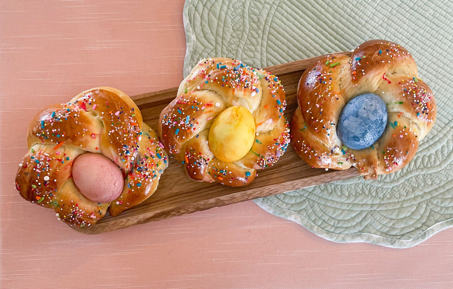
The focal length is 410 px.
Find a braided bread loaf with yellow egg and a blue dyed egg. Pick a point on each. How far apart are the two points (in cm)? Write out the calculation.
Braided bread loaf with yellow egg: at (226, 122), depth ≈ 38.2 cm
Blue dyed egg: at (362, 121), depth ≈ 38.3 cm
Difference in the image plane ≈ 12.7 cm
Depth difference = 38.3 − 38.2 = 0.1 cm
Distance = √(difference in the image plane² + depth difference²) = √(12.7² + 0.1²) = 12.7 cm
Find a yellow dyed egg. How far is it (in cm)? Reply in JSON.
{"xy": [232, 134], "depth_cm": 37.8}
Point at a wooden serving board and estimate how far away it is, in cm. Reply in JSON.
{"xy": [218, 194], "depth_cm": 42.8}
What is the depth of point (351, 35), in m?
0.47
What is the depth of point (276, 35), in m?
0.47
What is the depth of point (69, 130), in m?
0.38
